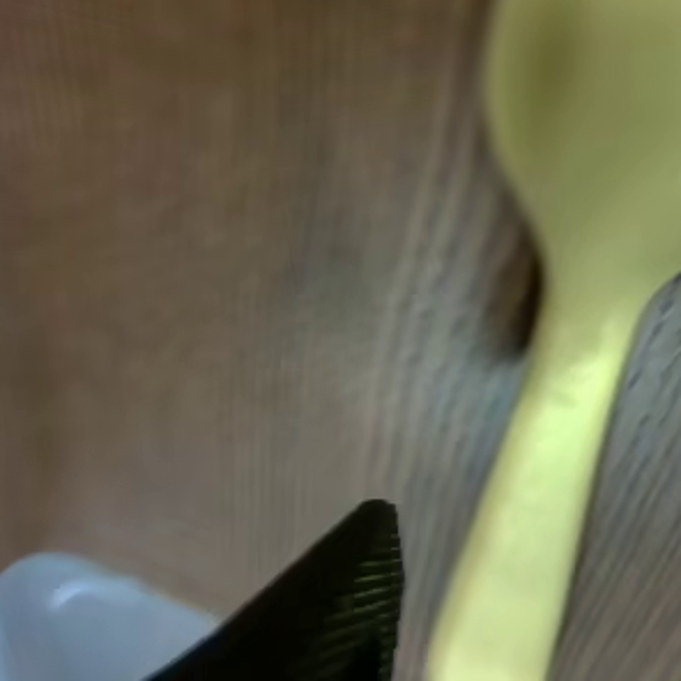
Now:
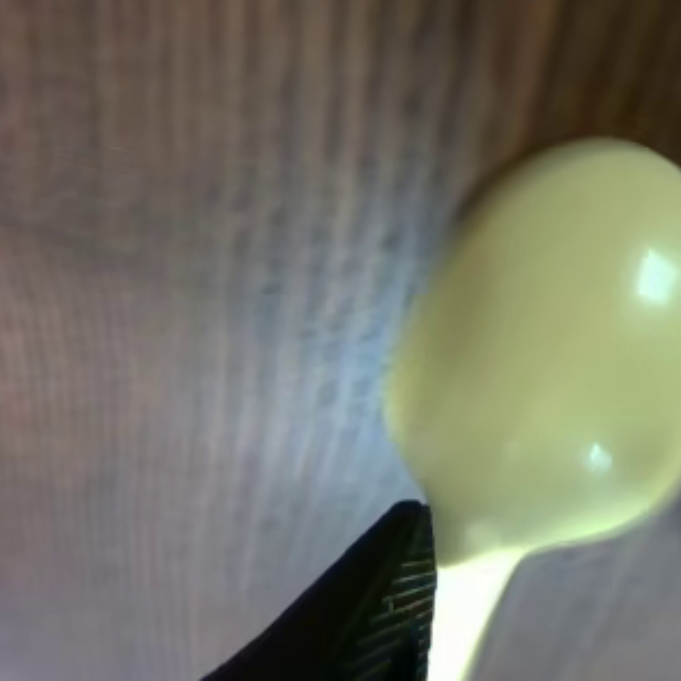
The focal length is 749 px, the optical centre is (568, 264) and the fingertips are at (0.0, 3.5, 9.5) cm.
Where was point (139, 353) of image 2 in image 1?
[353, 107]
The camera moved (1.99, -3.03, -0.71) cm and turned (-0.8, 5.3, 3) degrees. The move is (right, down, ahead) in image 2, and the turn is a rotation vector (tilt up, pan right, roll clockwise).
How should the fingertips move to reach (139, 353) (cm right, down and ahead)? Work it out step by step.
In image 1: (353, 107)
Lens distortion: small
Corrected for the turn = (353, 107) rotated by (0.8, -5.3, -3) degrees = (266, 105)
Parallax in y = 105 − 353 = -248 px
Pixels from centre = 105 − 264 = -159 px
Depth = (focal length × move down − pixels from centre × move ahead) ÷ parallax = (749 × (-3.03) − (-159) × (-0.71)) ÷ (-248) = (-2269.47 − 112.89) ÷ (-248) = -2382.36 ÷ (-248) = 9.6 cm
Right of the camera = (x − centre x) × depth ÷ focal length = (139 − 568) × 9.6 ÷ 749 = -5.5 cm
Down from the camera = (y − centre y) × depth ÷ focal length = (353 − 264) × 9.6 ÷ 749 = 1.1 cm
Offset = (right, down, depth) − fingertips = (-5.5, 1.1, 9.6) − (0.0, 3.5, 9.5) = (-5.5, -2.4, 0.1) cm
Between the fingers? no
